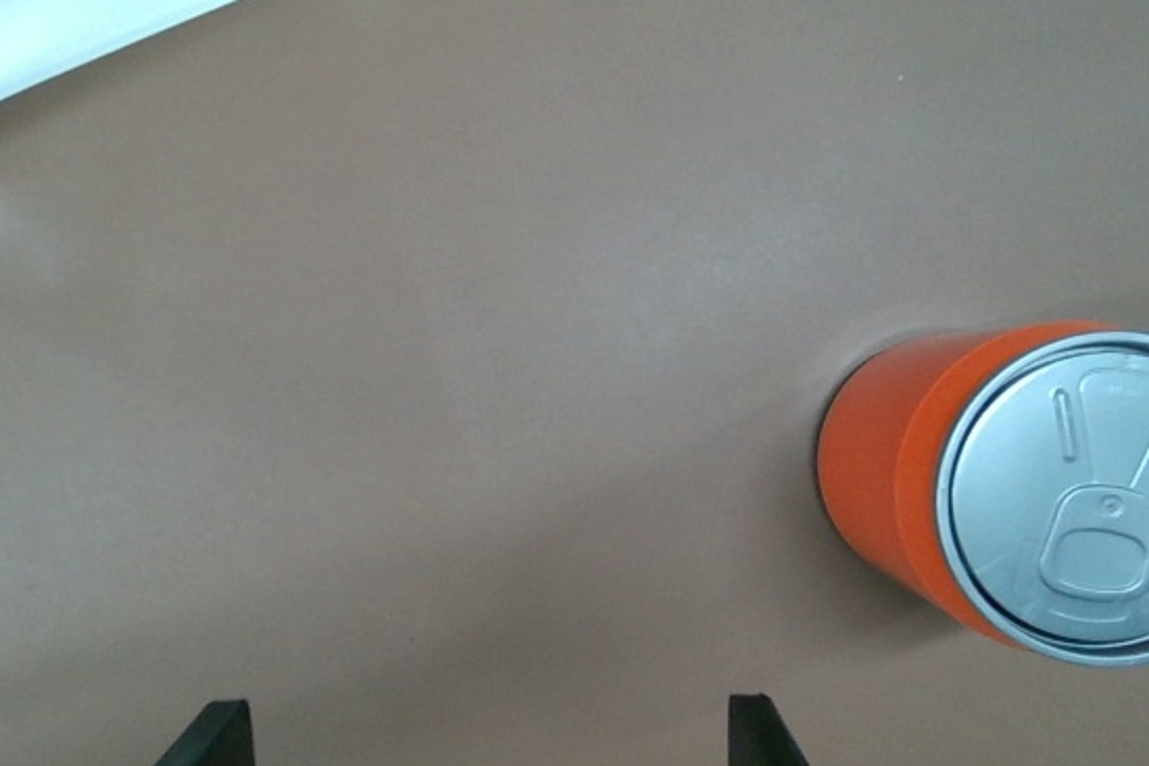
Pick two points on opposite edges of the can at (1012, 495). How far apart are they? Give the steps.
Real span ≈ 16.3 cm
Endpoints: (1012, 328), (1012, 643)
Span in the image = 643 - 328 = 315 px
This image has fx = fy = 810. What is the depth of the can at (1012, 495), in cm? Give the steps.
Depth = focal length · real span / span in the image = 810 · 16.3 / 315 = 41.9 cm
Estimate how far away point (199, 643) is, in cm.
65.0
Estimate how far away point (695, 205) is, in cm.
60.2
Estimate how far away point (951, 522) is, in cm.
40.3
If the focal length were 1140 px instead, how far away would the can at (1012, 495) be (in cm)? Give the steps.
Depth = focal length · real span / span in the image = 1140 · 16.3 / 315 = 59.0 cm
